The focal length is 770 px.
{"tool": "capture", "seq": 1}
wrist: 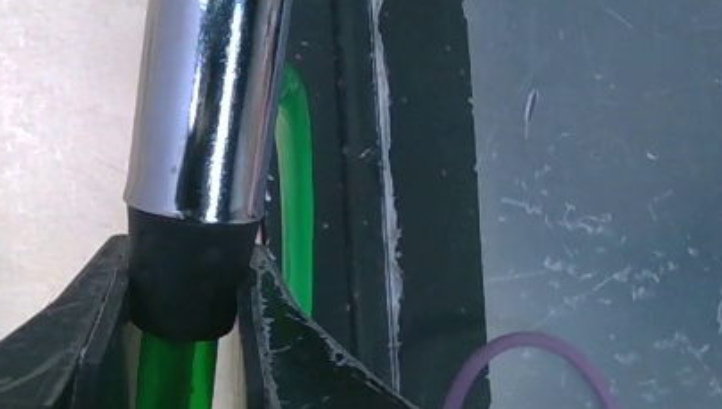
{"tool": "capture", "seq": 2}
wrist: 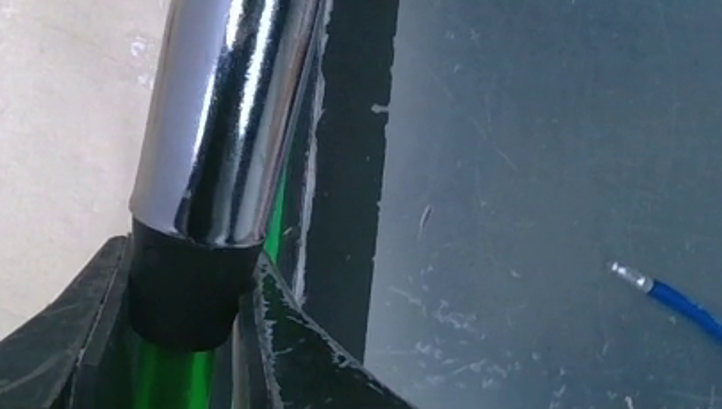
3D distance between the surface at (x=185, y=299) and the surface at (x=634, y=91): 52.5 centimeters
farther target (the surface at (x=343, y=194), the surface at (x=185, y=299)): the surface at (x=343, y=194)
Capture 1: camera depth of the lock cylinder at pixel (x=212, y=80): 10.4 centimeters
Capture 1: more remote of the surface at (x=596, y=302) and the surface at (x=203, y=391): the surface at (x=596, y=302)
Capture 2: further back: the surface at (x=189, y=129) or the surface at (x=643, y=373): the surface at (x=643, y=373)
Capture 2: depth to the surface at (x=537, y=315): 53.9 centimeters
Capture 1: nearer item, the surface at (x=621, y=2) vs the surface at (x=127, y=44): the surface at (x=127, y=44)
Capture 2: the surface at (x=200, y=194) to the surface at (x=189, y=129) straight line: 0.9 centimeters
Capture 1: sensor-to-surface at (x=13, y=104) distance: 33.8 centimeters
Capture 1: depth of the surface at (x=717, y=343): 44.7 centimeters
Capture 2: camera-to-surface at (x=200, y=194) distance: 10.9 centimeters
